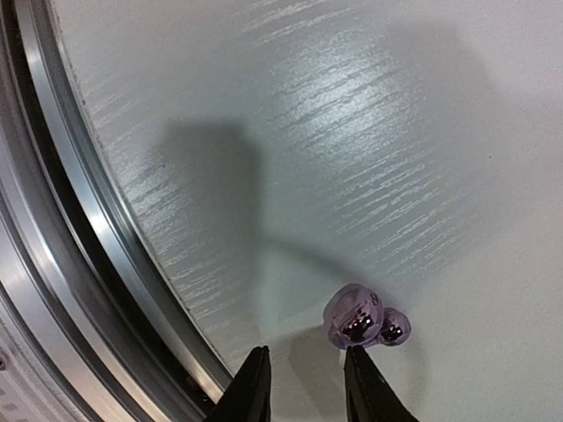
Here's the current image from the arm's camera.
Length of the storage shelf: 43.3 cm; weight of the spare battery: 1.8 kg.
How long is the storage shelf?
The storage shelf is 43.3 cm long.
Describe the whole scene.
A small, glossy, rounded object with a pinkish-grey tint rests on a smooth, pale grey surface marked by soft shadows. Metallic rails run diagonally down the left side. Two dark gripper tips reach in from the bottom edge.
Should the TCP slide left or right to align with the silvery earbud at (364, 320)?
right
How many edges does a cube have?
A cube has 12 edges.
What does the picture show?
A small, shiny, rounded object lies on a pale surface near two dark gripper tips.
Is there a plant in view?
No, there isn't.
